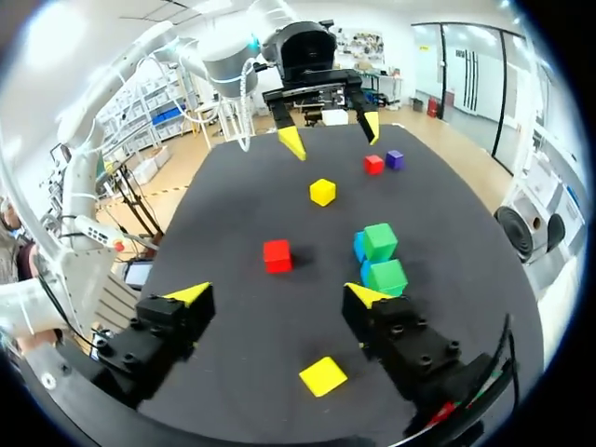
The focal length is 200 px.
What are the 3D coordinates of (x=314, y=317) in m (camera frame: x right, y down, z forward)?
(0.033, 0.113, 0.200)

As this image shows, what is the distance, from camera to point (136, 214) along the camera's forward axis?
4.126ft

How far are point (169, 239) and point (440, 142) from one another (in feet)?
10.705

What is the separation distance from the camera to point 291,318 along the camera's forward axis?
20.2cm

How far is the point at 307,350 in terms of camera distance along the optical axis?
0.172 metres

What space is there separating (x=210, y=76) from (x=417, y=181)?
0.486m

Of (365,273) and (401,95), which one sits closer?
(365,273)

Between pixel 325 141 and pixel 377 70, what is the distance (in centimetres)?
450.1

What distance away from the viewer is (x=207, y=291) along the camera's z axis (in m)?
0.096

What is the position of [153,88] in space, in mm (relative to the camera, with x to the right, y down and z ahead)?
(-2907, -2844, 2914)

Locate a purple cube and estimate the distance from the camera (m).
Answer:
(394,160), 0.370 m

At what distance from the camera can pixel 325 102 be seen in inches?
89.00

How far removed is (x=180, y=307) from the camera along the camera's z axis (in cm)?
6.6

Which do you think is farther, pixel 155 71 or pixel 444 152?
pixel 155 71

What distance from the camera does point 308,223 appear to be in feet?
1.004

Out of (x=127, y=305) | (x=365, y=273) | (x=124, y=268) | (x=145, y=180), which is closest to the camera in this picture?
(x=365, y=273)

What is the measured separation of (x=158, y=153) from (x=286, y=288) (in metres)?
3.333

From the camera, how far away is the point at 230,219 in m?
0.339
